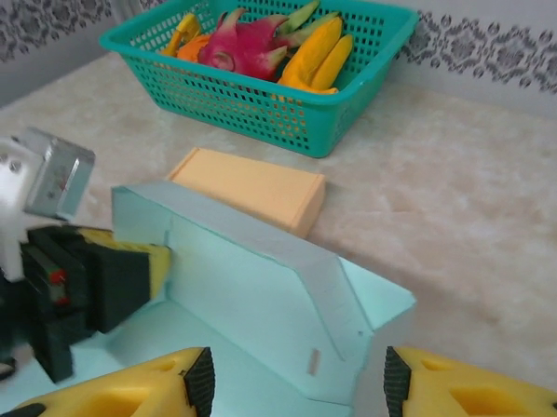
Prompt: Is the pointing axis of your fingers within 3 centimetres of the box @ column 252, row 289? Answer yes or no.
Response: no

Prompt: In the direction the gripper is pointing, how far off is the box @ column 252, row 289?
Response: Still 12.7 centimetres.

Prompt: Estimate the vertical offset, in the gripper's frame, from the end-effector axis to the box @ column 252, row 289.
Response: You'd move 6.6 centimetres down.

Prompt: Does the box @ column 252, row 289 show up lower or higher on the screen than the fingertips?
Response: In the photo, the box @ column 252, row 289 appears higher than the fingertips.

